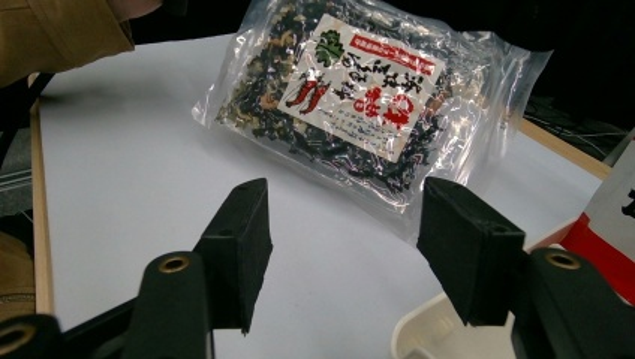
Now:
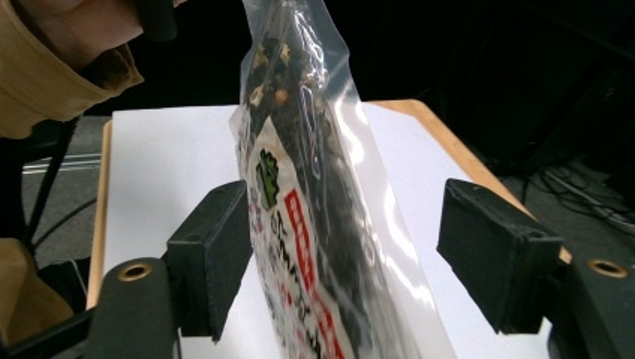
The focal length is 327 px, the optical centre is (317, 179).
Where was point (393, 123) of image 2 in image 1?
hidden
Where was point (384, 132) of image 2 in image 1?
hidden
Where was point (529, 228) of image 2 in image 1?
on the gripper
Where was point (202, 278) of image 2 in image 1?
on the gripper
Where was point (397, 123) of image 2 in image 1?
hidden
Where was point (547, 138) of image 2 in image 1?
hidden
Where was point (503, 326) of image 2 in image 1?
on the gripper
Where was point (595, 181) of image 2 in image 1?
[542, 105]
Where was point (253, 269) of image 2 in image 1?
[208, 156]
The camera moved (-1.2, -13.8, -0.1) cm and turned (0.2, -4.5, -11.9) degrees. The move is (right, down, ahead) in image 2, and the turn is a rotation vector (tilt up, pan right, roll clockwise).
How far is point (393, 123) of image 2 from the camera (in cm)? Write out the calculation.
In image 1: hidden, so can't triangulate
Depth ≈ 59.1 cm
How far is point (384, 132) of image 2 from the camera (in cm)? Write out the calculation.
In image 1: hidden, so can't triangulate
Depth ≈ 56.5 cm
